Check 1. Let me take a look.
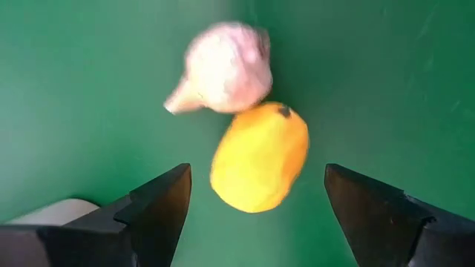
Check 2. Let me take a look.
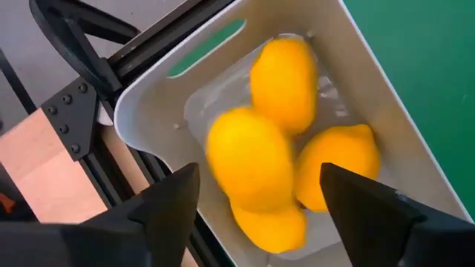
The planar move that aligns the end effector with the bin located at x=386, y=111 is 7.0 cm to the right and 2.4 cm up.
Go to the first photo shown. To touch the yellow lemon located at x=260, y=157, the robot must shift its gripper 0.0 cm to the left, 0.6 cm up and 0.9 cm forward.
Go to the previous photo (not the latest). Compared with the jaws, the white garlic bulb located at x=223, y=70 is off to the left.
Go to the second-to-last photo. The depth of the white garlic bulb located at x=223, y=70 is 10.6 cm.
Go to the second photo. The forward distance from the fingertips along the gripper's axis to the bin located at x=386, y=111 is 3.1 cm.
